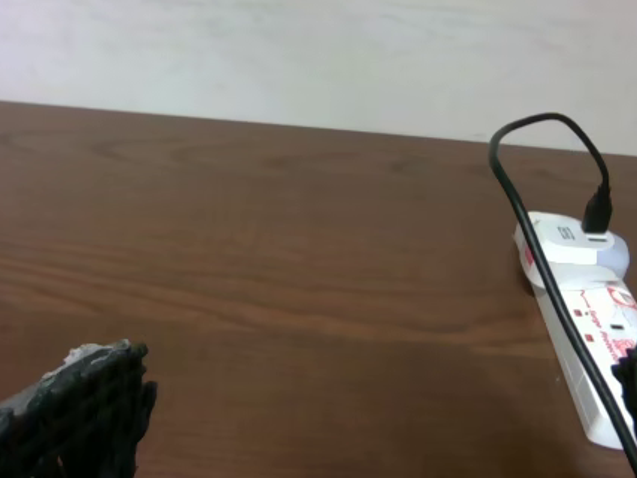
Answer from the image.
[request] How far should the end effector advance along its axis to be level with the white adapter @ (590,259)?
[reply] 9.4 inches
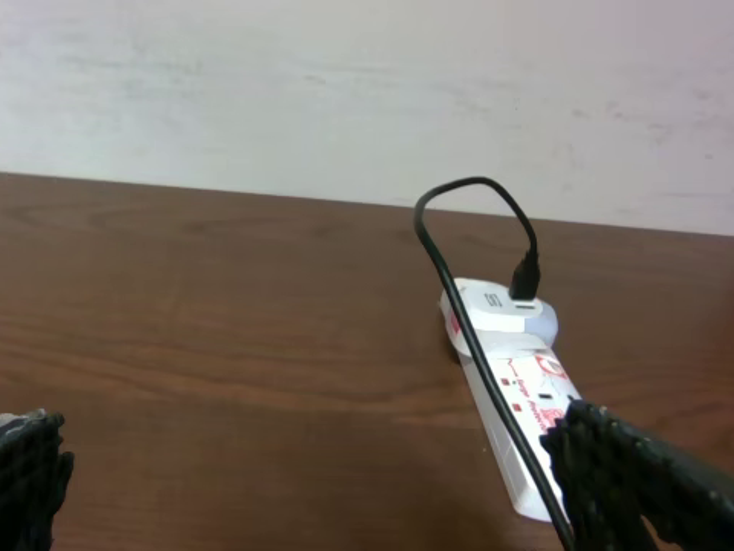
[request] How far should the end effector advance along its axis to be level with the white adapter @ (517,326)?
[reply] 9.4 inches
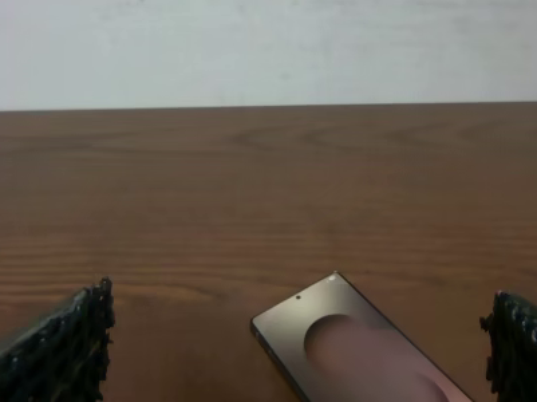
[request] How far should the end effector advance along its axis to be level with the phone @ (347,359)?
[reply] 4.5 inches
